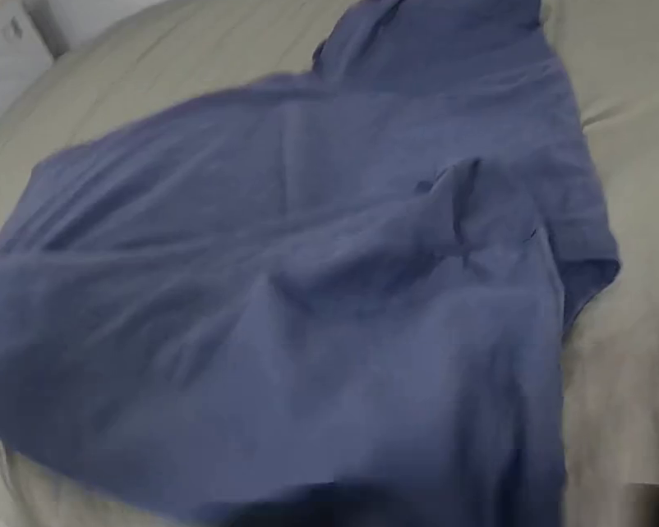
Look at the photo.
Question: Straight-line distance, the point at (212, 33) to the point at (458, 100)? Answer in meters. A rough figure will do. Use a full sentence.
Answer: The distance from the point at (212, 33) to the point at (458, 100) is 0.48 meters.

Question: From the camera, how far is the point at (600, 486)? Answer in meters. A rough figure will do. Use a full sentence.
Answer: In camera coordinates, the point at (600, 486) has a depth of 0.13 meters.

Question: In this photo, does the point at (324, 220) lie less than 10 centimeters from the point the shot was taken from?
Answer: no

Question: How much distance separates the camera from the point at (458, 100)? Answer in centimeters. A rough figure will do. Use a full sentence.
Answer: The range from the camera to the point at (458, 100) is 30 centimeters.

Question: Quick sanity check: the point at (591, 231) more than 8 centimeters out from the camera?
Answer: yes

